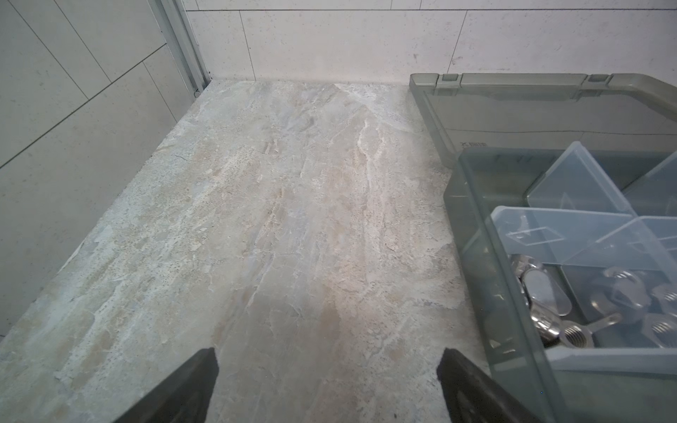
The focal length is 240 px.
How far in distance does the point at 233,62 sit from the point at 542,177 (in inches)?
17.48

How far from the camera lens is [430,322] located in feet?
0.522

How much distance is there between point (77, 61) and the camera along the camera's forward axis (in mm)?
245

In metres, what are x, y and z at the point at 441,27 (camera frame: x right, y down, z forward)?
(0.157, -0.252, 0.323)

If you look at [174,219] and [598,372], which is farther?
[174,219]

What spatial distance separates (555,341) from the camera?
13.6 centimetres

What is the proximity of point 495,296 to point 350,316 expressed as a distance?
9.0 centimetres

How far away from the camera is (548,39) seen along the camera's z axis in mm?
320

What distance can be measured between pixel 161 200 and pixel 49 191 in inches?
4.05

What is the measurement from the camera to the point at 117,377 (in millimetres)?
147

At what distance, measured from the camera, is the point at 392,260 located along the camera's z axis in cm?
18.6

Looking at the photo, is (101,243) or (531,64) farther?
(531,64)

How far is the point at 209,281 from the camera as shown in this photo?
0.182 metres

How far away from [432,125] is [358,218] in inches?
5.78

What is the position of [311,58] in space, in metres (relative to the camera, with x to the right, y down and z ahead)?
(-0.024, -0.243, 0.370)

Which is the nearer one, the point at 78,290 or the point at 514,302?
the point at 514,302

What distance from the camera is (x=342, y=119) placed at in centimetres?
30.4
